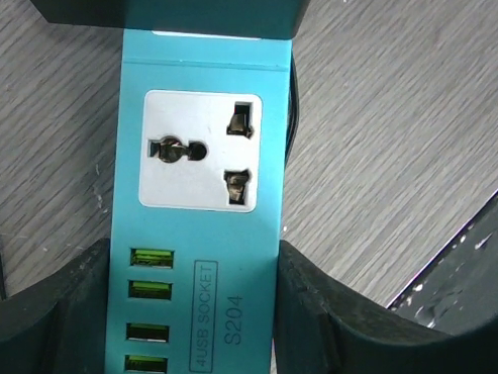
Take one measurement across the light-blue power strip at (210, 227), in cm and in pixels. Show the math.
Physical span ≈ 4.8 cm
Endpoints: (113, 221), (280, 232)
Span in the image = √((280 − 113)² + (232 − 221)²) = 167 px
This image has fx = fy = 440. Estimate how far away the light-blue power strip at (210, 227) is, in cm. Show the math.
Distance = focal length × physical span ÷ span in the image = 440 × 4.8 ÷ 167 = 12.6 cm
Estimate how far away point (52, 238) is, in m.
0.157
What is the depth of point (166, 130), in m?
0.125
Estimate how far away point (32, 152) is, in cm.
15.3
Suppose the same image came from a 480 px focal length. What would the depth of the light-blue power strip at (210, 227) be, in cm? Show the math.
Distance = focal length × physical span ÷ span in the image = 480 × 4.8 ÷ 167 = 13.8 cm
